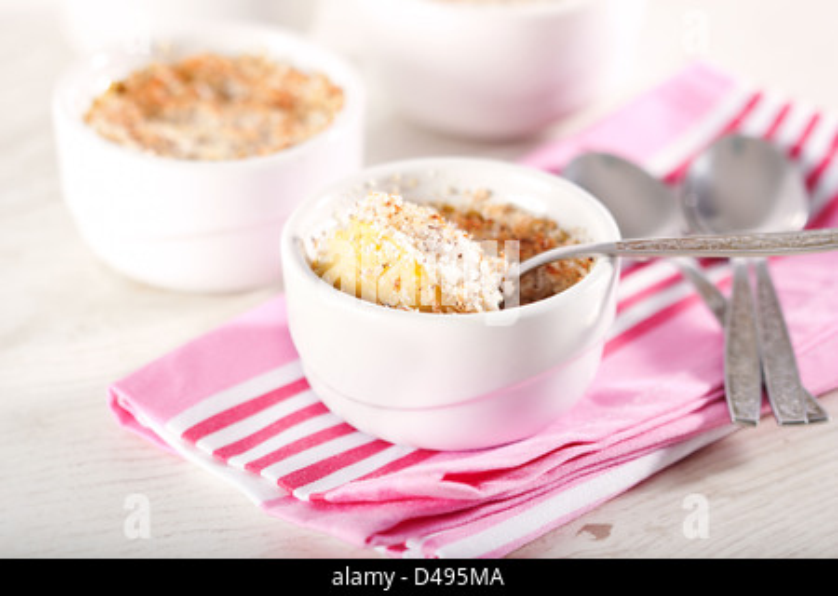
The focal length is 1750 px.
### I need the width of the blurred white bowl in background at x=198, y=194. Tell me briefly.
My estimate is 9.3 centimeters.

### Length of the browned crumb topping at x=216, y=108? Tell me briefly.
Around 8.5 centimeters long.

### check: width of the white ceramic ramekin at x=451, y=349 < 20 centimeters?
yes

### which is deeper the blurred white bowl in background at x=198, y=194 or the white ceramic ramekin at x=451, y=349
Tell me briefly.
The blurred white bowl in background, I'd say.

